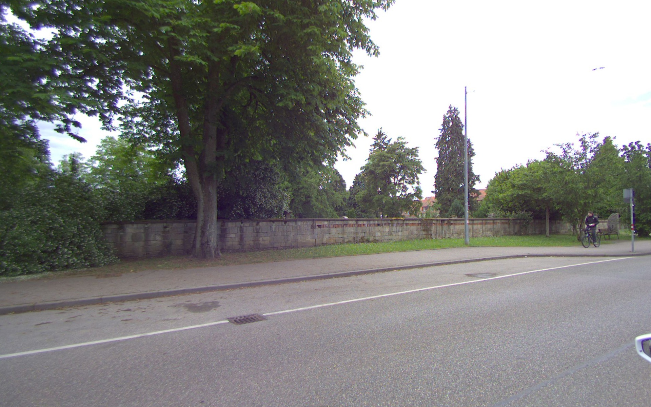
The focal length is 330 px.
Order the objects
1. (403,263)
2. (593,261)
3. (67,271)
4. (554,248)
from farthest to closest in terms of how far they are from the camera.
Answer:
1. (554,248)
2. (593,261)
3. (403,263)
4. (67,271)

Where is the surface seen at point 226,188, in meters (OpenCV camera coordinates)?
(-4.69, -0.80, 15.38)

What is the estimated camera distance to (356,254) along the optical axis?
1296cm

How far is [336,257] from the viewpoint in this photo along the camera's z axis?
12.0 meters

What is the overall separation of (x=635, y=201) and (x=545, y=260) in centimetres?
2103

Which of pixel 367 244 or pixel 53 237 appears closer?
pixel 53 237

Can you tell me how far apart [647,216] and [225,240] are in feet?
102

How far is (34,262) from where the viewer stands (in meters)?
8.98

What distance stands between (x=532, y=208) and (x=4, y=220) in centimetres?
3282

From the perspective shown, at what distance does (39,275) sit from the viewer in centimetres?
833

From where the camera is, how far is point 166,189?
14.1m

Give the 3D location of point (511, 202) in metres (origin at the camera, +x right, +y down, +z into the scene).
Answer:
(14.26, -0.27, 25.99)

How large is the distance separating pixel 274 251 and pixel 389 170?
162ft

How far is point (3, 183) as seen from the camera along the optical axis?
10036 mm

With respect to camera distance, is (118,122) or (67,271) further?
(118,122)

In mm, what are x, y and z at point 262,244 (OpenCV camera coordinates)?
(-2892, 1636, 14782)

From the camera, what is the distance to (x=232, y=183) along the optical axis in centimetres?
1348

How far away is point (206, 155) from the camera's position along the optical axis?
1199cm

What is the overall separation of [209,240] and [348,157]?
23.2 ft

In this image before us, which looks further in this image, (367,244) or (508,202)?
(508,202)

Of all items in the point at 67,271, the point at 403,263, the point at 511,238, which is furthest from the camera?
the point at 511,238

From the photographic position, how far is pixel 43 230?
9031 mm

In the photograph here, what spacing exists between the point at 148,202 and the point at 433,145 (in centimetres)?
5037
